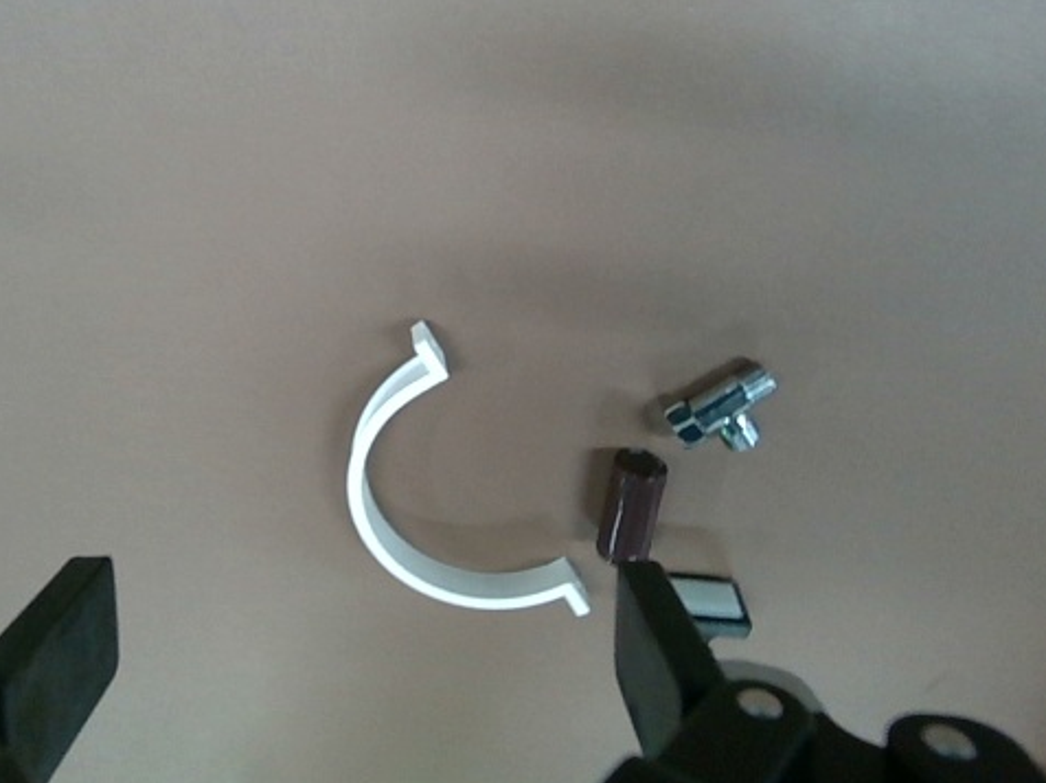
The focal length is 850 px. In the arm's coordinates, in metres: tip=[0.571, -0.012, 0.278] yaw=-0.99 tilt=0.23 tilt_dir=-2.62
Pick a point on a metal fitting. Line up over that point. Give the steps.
Metal fitting: at (715, 413)
Where the gripper would land: (406, 232)
Error right in the image ≈ 0.162 m
Error up in the image ≈ -0.096 m
Image right, in the arm's axes = (cos(yaw), sin(yaw)) = (cos(-0.99), sin(-0.99)) = (0.549, -0.836)
Image up, in the arm's axes = (-sin(yaw), cos(yaw)) = (0.836, 0.549)
Move = error right * image right + error up * image up = 0.162 * (0.549, -0.836) + (-0.096) * (0.836, 0.549) = (0.009, -0.188) m
New position = tip + move = (0.571, -0.012) + (0.009, -0.188) = (0.580, -0.200) m
Distance to move = sqrt(0.009^2 + (-0.188)^2) = 0.188 m
Already lined up (within 0.02 m)? 0.188 >= 0.02, so no
